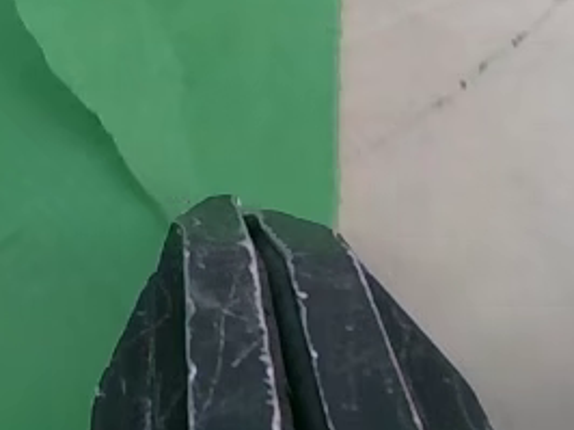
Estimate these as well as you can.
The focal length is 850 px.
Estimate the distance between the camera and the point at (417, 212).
0.116 m
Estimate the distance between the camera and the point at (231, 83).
0.115 m
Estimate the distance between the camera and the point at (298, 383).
0.066 m
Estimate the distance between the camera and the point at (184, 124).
0.111 m
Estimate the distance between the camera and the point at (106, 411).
0.065 m
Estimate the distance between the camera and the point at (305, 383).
0.065 m
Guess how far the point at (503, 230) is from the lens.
0.116 m
